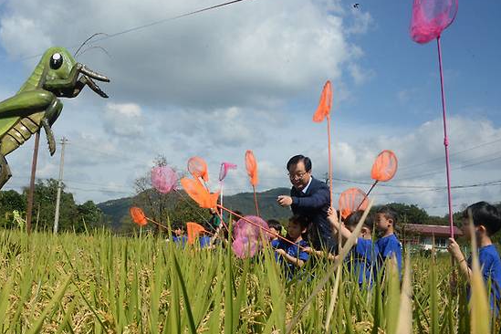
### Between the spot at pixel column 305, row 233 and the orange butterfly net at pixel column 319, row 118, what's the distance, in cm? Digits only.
173.8

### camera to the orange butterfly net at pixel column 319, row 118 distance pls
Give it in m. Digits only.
4.026

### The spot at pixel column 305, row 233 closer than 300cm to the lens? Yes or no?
No

